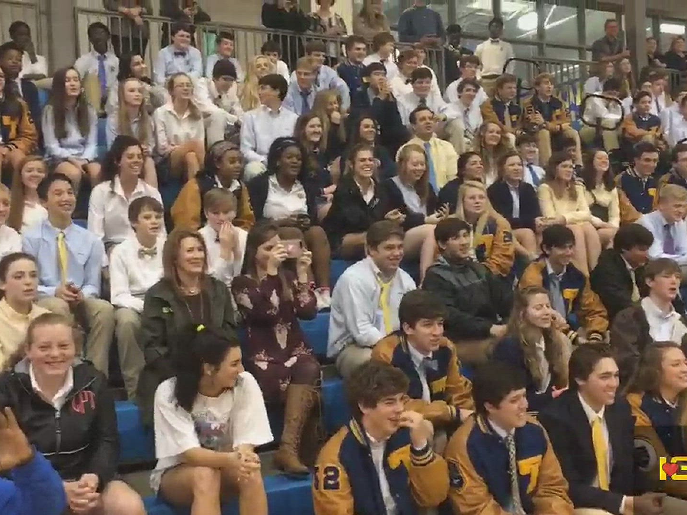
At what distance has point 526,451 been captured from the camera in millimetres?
3491

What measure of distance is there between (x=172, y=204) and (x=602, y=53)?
24.9 feet

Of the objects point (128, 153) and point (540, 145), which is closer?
point (128, 153)

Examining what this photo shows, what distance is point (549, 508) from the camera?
3.47 meters

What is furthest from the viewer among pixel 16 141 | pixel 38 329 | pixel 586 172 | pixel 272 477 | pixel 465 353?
pixel 586 172

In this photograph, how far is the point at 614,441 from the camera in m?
3.83

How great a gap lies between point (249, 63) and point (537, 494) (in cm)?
545

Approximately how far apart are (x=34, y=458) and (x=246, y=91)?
17.8ft

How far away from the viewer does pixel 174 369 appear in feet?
11.9

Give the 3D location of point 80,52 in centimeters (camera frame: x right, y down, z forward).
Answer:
(-216, -169, 836)

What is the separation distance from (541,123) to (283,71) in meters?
2.23

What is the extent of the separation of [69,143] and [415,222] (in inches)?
83.3

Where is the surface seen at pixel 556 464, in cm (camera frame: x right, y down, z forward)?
(75, 73, 356)

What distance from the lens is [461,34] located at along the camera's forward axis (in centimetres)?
1192

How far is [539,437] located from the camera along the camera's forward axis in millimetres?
3538

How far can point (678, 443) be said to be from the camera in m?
4.01

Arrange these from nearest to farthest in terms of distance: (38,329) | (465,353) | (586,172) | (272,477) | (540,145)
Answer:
1. (38,329)
2. (272,477)
3. (465,353)
4. (586,172)
5. (540,145)

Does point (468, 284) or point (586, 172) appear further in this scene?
point (586, 172)

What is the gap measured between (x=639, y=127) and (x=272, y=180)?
481 cm

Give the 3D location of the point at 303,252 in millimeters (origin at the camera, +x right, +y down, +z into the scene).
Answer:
(-199, -25, 5020)

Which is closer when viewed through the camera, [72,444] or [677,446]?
[72,444]

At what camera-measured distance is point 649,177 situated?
732 centimetres

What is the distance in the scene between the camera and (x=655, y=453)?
3.93 metres
